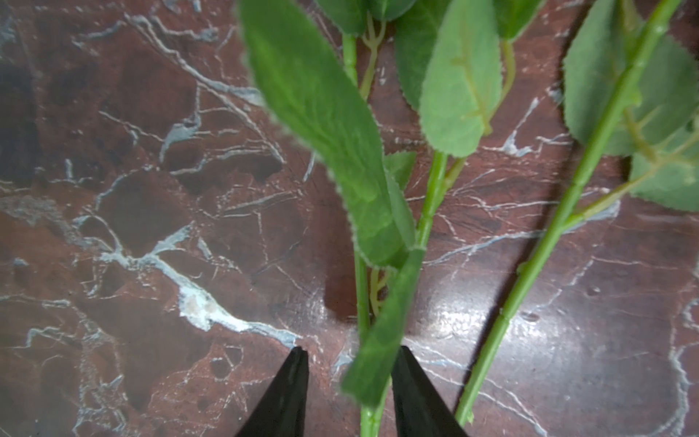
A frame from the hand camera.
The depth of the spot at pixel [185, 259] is 12.4 cm.
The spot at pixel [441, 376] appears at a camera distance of 11.7 cm.
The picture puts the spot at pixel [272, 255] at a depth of 11.8 cm.
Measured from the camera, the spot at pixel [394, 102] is 9.9 cm away.
